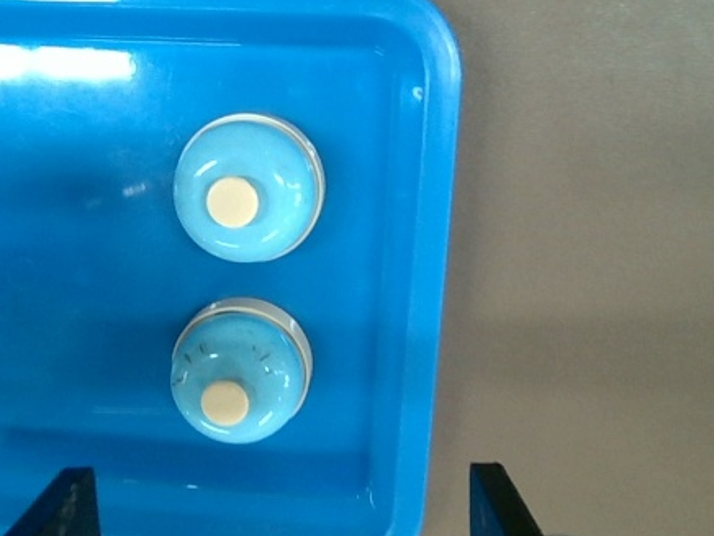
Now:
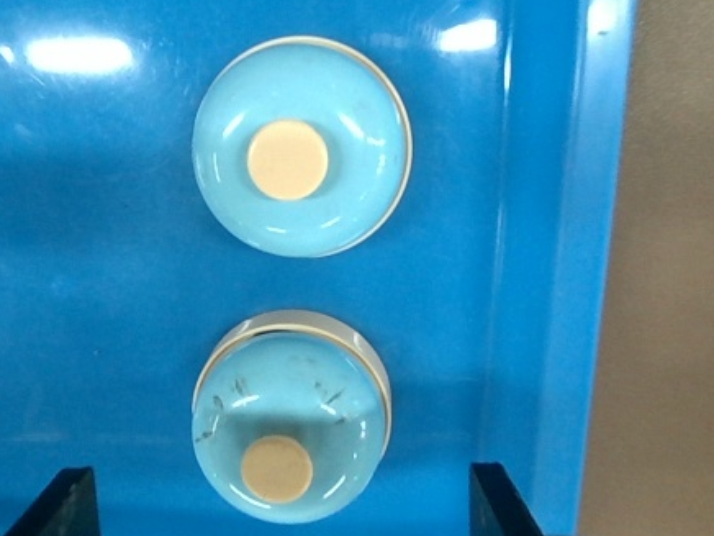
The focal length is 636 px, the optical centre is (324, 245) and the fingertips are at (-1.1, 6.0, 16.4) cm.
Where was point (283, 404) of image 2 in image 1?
[231, 360]
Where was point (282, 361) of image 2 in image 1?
[231, 332]
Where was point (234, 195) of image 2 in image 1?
[199, 222]
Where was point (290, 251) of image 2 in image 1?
[238, 259]
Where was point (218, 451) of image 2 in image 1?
[187, 391]
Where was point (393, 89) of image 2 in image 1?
[310, 149]
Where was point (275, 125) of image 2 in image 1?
[224, 179]
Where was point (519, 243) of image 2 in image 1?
[393, 252]
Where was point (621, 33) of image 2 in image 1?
[450, 124]
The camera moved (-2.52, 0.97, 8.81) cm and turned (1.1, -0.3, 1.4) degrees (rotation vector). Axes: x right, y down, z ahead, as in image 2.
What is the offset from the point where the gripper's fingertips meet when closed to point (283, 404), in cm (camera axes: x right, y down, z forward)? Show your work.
Match in image 1: (231, 360)
Lens distortion: small
Without the rotation = (231, 360) rotated by (-1.1, 0.3, -1.4) degrees = (237, 375)
Disparity in x = 237 - 283 = -46 px
Pixels from centre = 237 - 324 = -87 px
Depth = (focal length * move right - pixels from centre * move ahead) / disparity = (636 * (-2.52) - (-87) * 8.81) / (-46) = (-1602.72 - (-766.47)) / (-46) = -836.25 / (-46) = 18.2 cm
Right of the camera = (x - centre x) * depth / focal length = (283 - 324) * 18.2 / 636 = -1.2 cm
Down from the camera = (y - centre y) * depth / focal length = (404 - 245) * 18.2 / 636 = 4.5 cm
From the fingertips = (right, down, depth) - fingertips = (-1.2, 4.5, 18.2) - (-1.1, 6.0, 16.4) = (-0.1, -1.5, 1.8) cm
Between the fingers? no
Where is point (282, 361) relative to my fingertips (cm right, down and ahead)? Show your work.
Match in image 1: (231, 332)
Lens distortion: small
Without the rotation = (231, 332) rotated by (-1.1, 0.3, -1.4) degrees = (236, 347)
Disparity in x = 236 - 282 = -46 px
Pixels from centre = 236 - 324 = -88 px
Depth = (focal length * move right - pixels from centre * move ahead) / disparity = (636 * (-2.52) - (-88) * 8.81) / (-46) = (-1602.72 - (-775.28)) / (-46) = -827.44 / (-46) = 18.0 cm
Right of the camera = (x - centre x) * depth / focal length = (282 - 324) * 18.0 / 636 = -1.2 cm
Down from the camera = (y - centre y) * depth / focal length = (361 - 245) * 18.0 / 636 = 3.3 cm
From the fingertips = (right, down, depth) - fingertips = (-1.2, 3.3, 18.0) - (-1.1, 6.0, 16.4) = (-0.1, -2.7, 1.6) cm
Between the fingers? no
